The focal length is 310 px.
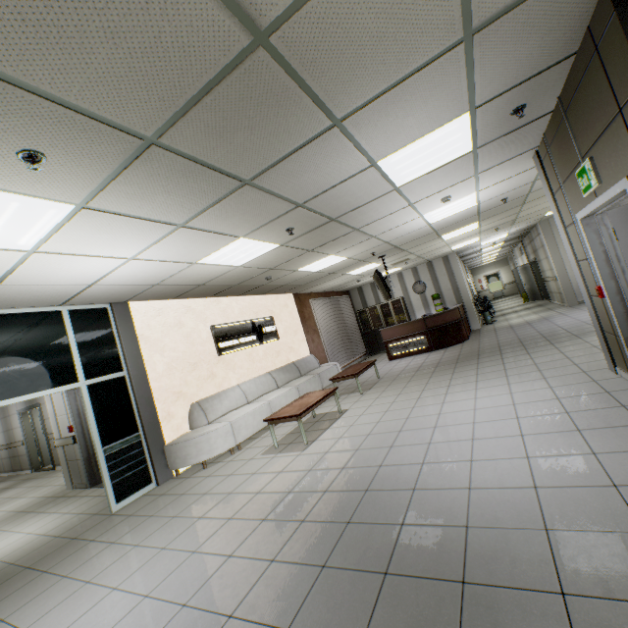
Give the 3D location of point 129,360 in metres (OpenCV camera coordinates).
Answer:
(-3.27, 0.82, 5.55)

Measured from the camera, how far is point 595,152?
2.84 meters

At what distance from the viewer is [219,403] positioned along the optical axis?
664 cm

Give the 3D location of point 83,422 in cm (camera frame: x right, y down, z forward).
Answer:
(-494, 233, 674)

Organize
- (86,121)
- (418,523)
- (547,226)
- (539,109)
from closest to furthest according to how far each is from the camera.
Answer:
(86,121) < (418,523) < (539,109) < (547,226)

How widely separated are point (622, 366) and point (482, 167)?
10.5 feet

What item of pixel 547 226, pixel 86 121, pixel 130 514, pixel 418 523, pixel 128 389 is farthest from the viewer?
pixel 547 226

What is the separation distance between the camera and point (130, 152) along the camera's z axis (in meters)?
2.20

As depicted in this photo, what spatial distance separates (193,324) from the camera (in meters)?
7.00

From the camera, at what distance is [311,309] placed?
38.6ft

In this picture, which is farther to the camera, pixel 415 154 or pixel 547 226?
pixel 547 226

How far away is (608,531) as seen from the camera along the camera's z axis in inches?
76.9

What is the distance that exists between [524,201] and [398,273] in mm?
6821

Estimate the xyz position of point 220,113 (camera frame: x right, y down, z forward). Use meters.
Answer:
(-0.63, -1.34, 2.10)

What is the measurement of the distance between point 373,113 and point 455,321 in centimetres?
921

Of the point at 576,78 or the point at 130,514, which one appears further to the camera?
the point at 130,514

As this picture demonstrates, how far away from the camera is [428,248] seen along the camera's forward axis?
10.1 meters

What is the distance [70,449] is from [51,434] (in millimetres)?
4117

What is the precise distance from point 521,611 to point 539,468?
145 centimetres

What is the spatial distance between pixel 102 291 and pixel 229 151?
3.66 metres

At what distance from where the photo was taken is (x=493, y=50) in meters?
2.28

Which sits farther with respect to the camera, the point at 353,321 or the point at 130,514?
the point at 353,321

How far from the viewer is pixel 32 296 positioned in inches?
167
